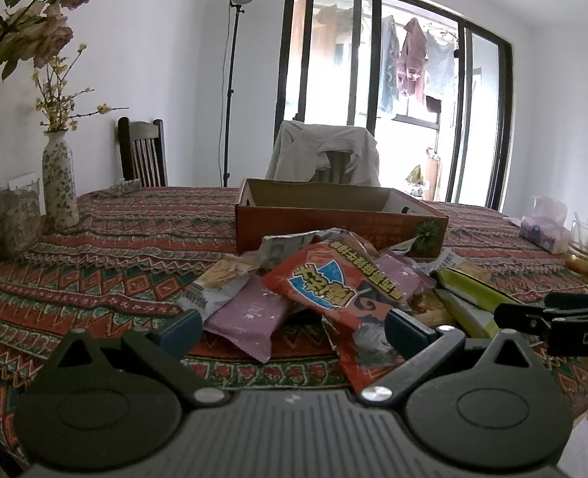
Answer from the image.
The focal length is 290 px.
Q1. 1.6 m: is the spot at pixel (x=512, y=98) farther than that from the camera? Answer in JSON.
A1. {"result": true}

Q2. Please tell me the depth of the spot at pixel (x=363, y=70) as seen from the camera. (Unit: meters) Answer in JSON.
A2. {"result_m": 2.00}

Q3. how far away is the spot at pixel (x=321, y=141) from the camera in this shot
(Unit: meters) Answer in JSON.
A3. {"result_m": 1.33}

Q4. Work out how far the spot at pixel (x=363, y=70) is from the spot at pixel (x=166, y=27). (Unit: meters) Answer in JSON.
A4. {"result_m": 1.58}

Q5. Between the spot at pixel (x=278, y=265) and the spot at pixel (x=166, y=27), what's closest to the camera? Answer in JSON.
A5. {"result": "spot at pixel (x=278, y=265)"}

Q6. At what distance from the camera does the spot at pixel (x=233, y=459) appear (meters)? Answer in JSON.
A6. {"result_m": 0.04}

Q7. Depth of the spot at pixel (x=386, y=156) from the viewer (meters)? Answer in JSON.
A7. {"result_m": 3.72}

